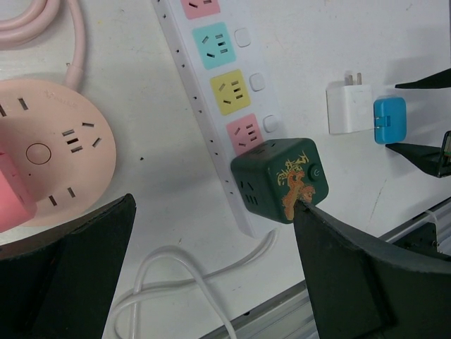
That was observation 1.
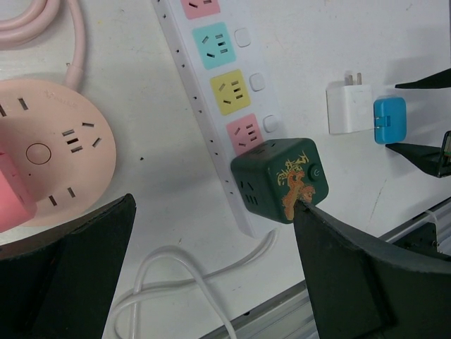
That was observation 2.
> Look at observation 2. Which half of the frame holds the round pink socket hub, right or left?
left
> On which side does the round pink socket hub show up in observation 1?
left
